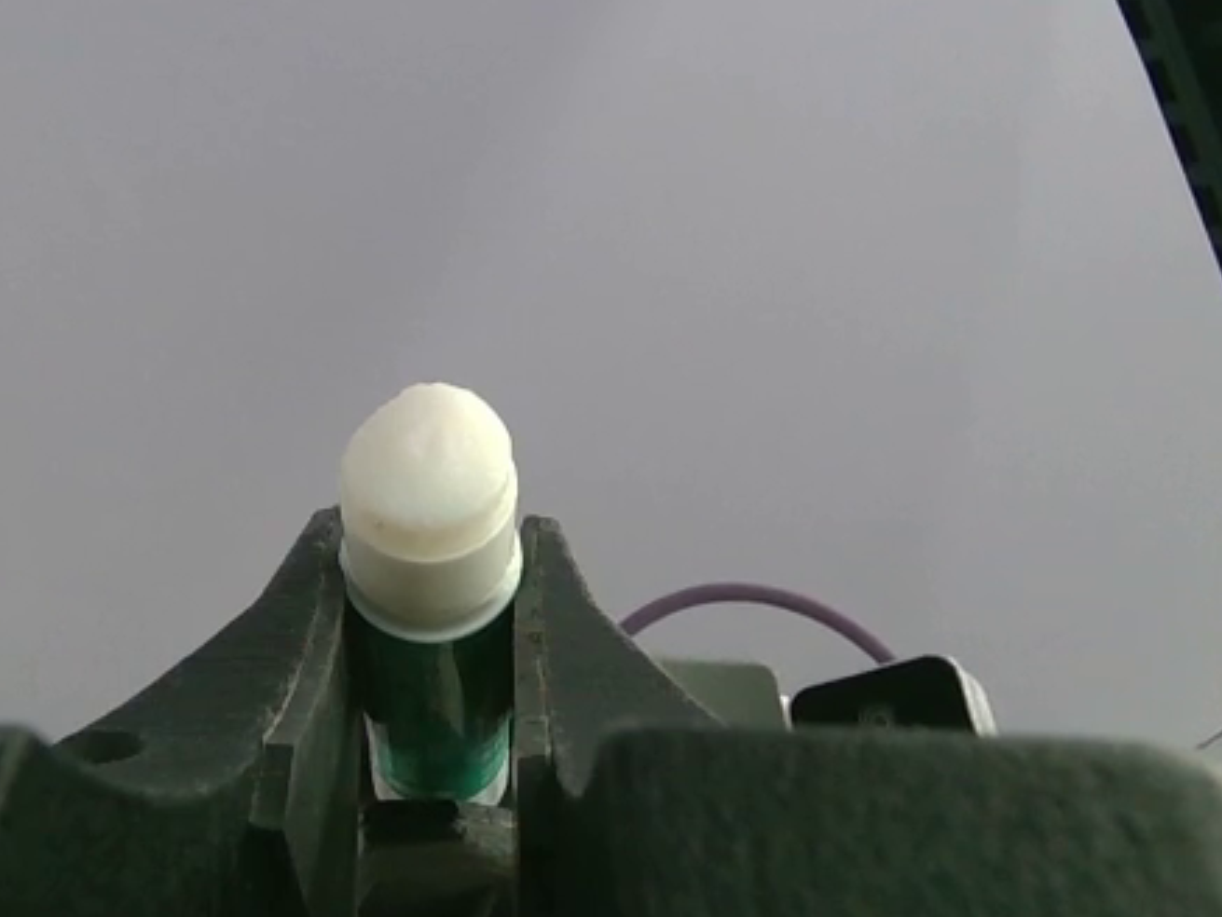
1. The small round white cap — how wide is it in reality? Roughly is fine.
17 mm wide.
